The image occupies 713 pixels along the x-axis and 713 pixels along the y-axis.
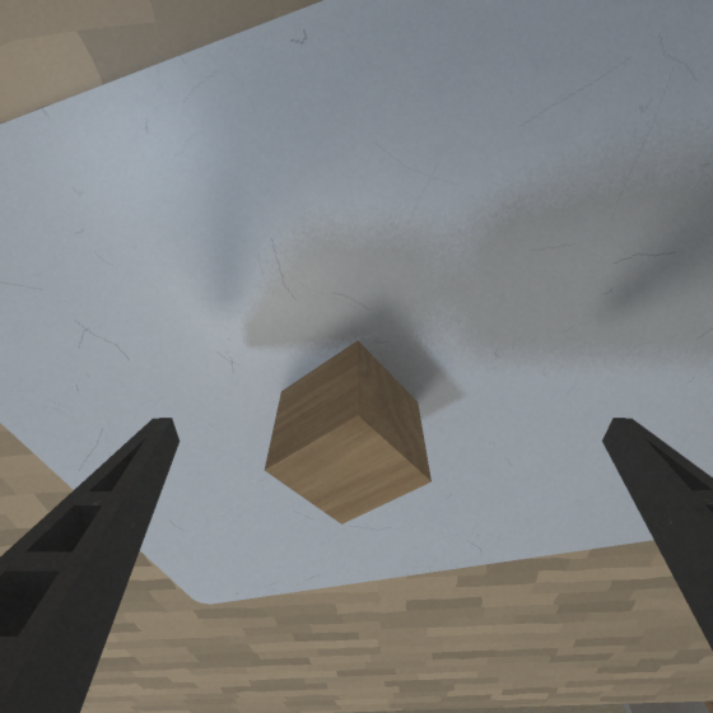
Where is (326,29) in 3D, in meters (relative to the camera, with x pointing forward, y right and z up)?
(0.089, -0.006, 0.068)

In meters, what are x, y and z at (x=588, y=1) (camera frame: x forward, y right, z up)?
(0.087, 0.047, 0.071)

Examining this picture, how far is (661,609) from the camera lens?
0.249m

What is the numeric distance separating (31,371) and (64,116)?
0.278 feet

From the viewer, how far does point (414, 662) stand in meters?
0.296

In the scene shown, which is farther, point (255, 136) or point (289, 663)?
point (289, 663)

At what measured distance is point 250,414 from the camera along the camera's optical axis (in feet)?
0.506

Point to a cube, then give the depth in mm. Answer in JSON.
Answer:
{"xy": [348, 437], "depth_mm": 113}

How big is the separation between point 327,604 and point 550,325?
0.203 m

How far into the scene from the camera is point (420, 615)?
253mm

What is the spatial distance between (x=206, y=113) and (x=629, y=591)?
0.295m

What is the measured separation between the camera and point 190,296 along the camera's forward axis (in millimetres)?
126

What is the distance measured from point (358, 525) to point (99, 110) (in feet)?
0.573

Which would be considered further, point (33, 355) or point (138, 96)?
point (33, 355)

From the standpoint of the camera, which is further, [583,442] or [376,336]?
[583,442]

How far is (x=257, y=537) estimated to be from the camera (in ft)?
0.660

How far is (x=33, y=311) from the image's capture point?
0.129m

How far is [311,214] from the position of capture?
11.2 centimetres
